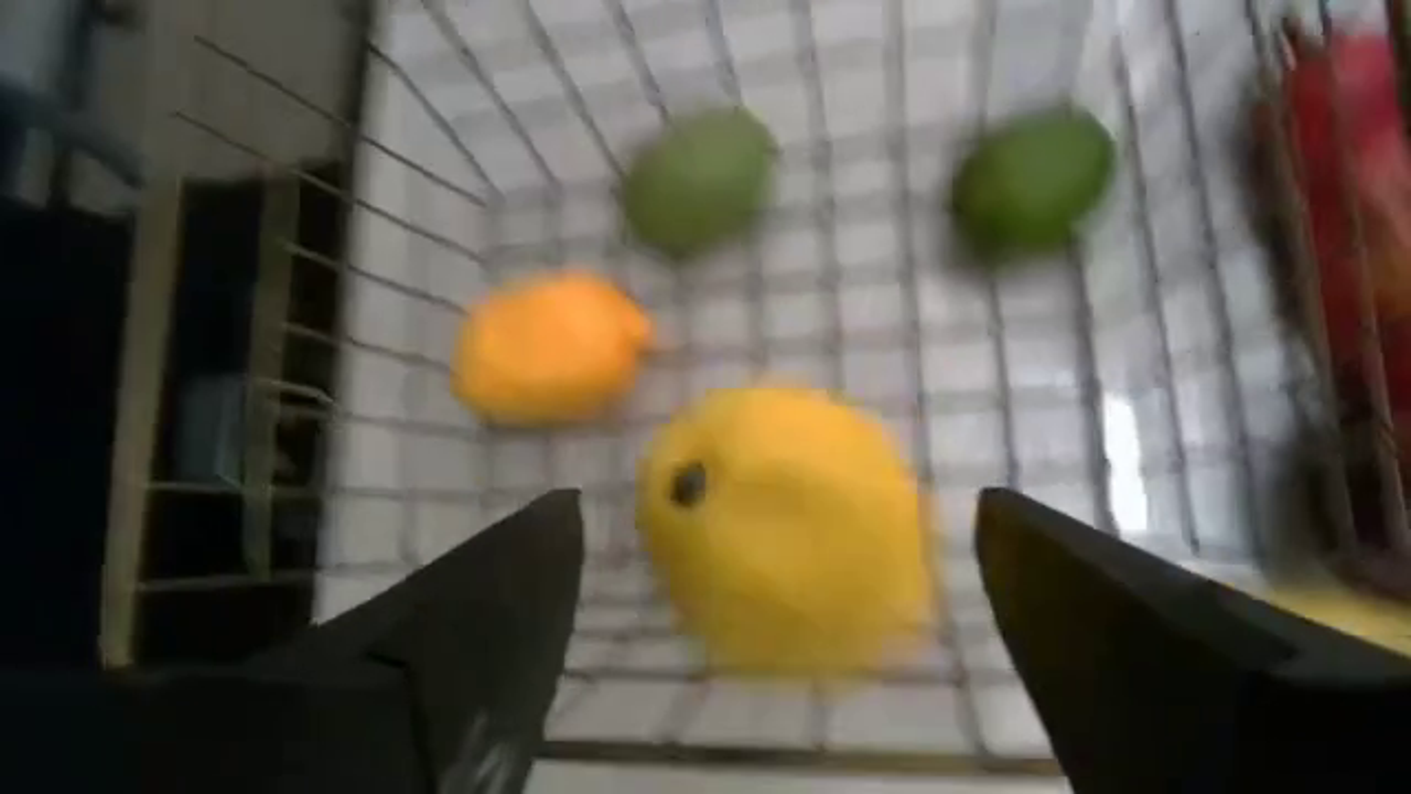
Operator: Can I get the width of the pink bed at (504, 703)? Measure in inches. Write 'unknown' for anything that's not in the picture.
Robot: unknown
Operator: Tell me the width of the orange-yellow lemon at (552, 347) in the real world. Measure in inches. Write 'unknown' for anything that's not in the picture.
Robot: ~2.6 in
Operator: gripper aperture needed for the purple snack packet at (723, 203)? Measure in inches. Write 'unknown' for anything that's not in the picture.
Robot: unknown
